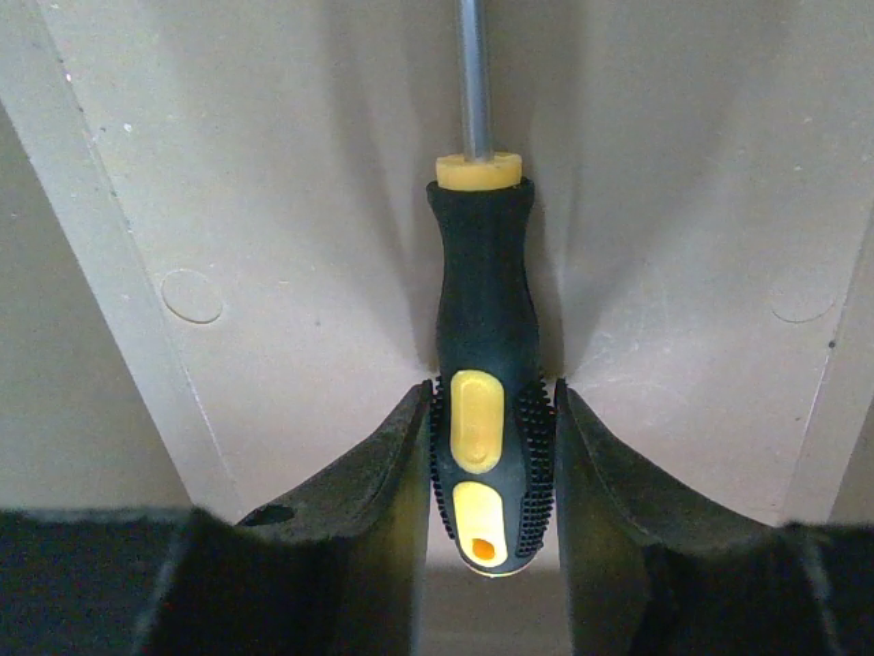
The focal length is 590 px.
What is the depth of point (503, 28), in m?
0.112
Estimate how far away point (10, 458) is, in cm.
12.3
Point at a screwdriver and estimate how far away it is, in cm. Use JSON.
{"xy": [490, 420], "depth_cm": 11.7}
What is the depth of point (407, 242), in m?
0.138
